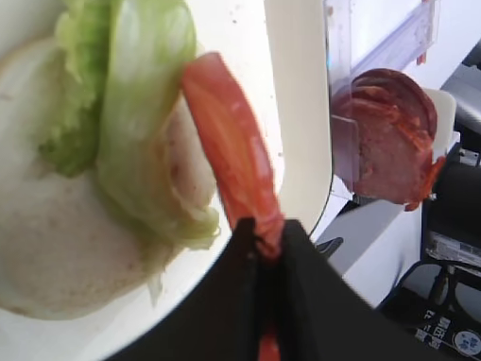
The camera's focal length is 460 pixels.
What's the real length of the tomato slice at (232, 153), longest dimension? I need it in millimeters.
I'd guess 51 mm.
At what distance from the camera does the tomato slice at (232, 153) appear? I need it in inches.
About 4.2 in.
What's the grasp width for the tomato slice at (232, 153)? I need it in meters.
Close to 0.015 m.
